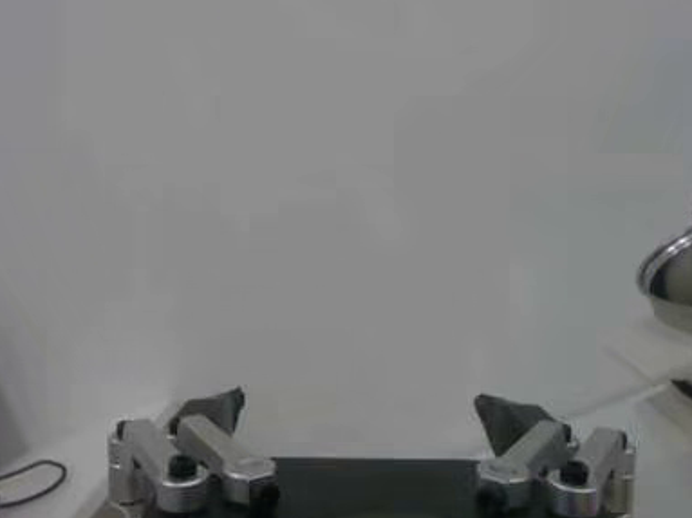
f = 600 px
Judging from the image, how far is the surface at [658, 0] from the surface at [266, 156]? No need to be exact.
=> Roughly 48 cm.
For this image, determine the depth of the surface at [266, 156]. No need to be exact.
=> Roughly 71 cm.
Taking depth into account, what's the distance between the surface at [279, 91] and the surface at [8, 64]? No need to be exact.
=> Roughly 33 cm.
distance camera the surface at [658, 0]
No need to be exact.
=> Roughly 67 cm.
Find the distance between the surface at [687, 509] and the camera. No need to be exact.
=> Roughly 52 cm.
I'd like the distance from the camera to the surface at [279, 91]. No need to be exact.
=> Roughly 70 cm.
